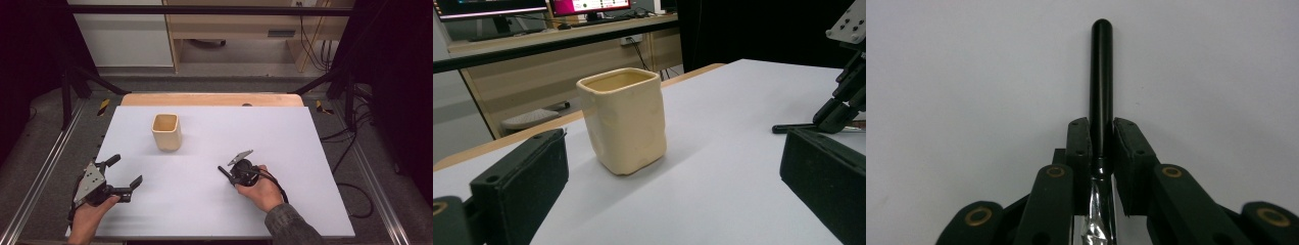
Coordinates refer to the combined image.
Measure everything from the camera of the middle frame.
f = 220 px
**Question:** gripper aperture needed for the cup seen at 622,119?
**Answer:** About 9.7 cm, judging by the image.

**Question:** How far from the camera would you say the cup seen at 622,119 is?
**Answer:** 23.3 cm.

